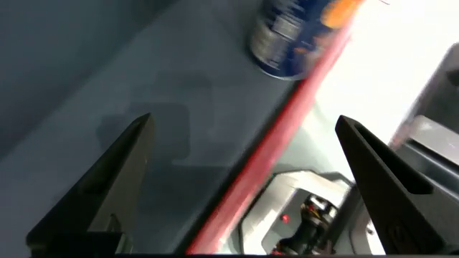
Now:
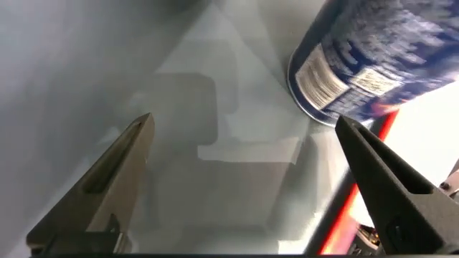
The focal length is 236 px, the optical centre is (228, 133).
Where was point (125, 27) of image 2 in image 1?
out of view
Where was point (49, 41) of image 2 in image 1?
out of view
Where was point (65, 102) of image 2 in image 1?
[95, 27]
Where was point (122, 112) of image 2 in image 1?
[137, 36]
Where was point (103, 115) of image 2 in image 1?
[122, 37]
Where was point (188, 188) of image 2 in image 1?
[180, 87]
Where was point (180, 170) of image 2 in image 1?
[176, 75]
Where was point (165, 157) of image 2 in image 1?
[165, 67]
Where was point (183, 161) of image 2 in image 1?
[178, 70]
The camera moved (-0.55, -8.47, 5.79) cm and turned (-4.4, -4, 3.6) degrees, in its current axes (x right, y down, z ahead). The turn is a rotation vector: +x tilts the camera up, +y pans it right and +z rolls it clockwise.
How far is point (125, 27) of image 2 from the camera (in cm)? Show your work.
Match in image 1: out of view, so can't triangulate
Depth by eye ≈ 16.5 cm
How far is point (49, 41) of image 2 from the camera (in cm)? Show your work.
Match in image 1: out of view, so can't triangulate
Depth by eye ≈ 16.2 cm
